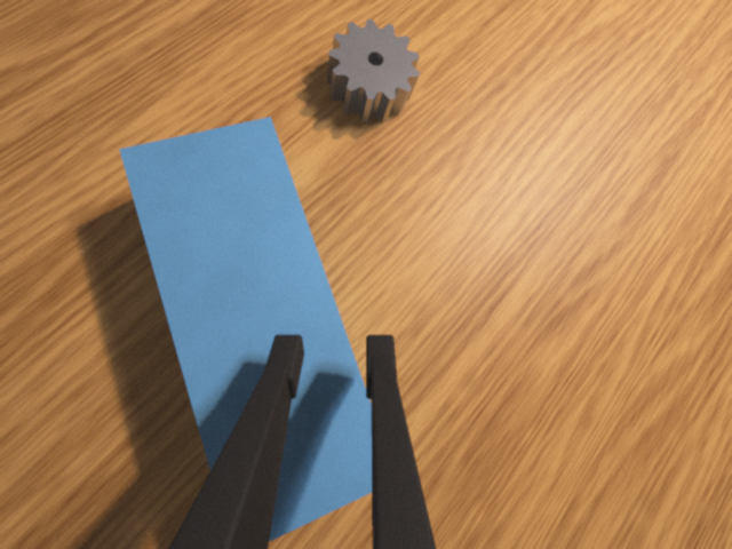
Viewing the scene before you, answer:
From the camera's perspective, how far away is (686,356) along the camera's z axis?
19.5 cm

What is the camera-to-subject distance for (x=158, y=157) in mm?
134

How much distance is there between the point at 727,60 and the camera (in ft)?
0.811

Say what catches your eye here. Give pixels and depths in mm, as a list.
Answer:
- block [246, 295]: 130 mm
- gear [368, 79]: 174 mm

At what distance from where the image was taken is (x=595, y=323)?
19.0 cm

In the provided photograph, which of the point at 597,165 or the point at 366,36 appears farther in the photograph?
the point at 597,165

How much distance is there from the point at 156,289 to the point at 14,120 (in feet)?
0.335

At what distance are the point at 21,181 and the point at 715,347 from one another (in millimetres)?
363

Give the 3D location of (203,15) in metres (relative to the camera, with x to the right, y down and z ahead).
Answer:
(-0.086, -0.137, 0.186)

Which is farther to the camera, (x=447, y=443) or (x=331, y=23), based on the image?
(x=331, y=23)

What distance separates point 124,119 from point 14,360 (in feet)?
0.379

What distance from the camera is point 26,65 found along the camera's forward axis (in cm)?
16.6

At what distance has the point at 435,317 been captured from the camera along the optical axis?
17.5cm

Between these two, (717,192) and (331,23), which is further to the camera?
(717,192)

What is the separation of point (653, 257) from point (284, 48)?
0.240 m

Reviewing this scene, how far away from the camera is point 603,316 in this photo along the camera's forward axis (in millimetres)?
191

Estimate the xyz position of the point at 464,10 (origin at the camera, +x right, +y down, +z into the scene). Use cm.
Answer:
(6.1, -16.2, 21.6)

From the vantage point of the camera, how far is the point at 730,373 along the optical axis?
19.8 centimetres
